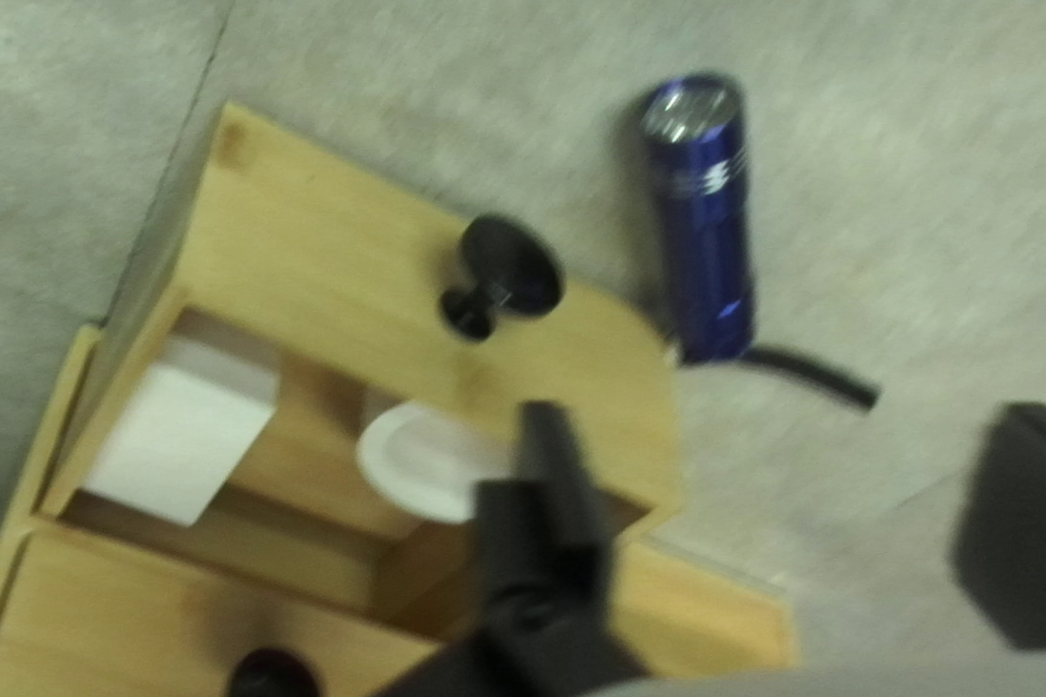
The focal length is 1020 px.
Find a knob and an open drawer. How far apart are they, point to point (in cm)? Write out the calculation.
Knob: at (508, 267), depth: about 25.6 cm
Open drawer: at (326, 253), depth: about 26.1 cm
Difference in the image plane: about 4.6 cm
Depth difference = 26.1 - 25.6 = 0.5 cm
Straight-line distance = sqrt(difference in the image plane^2 + depth difference^2) = sqrt(4.6^2 + 0.5^2) = 4.6 cm
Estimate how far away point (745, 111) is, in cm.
26.1
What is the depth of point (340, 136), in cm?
28.7
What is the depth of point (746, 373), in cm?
34.9
